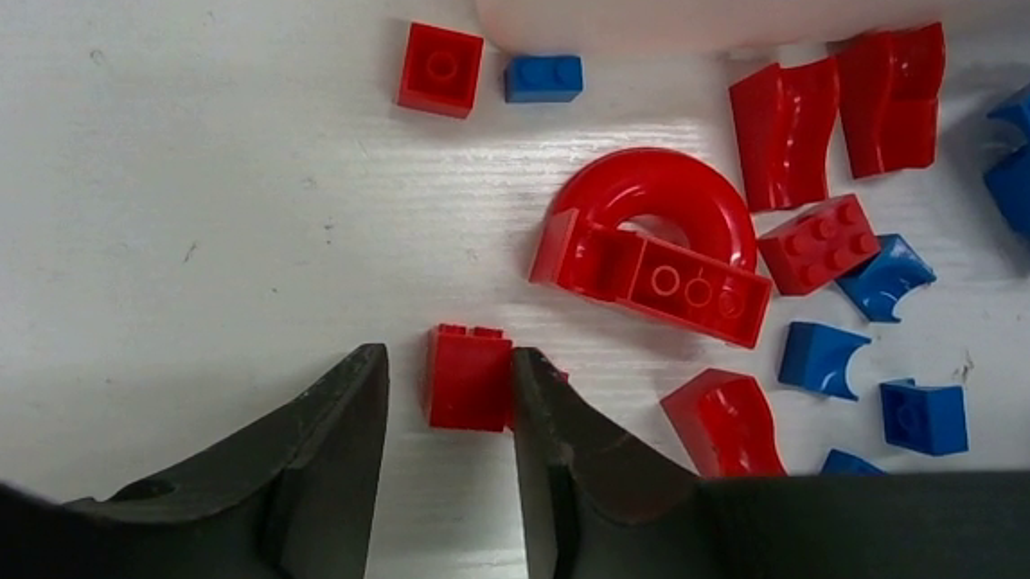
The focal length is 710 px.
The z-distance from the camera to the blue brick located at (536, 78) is 15.3 cm.
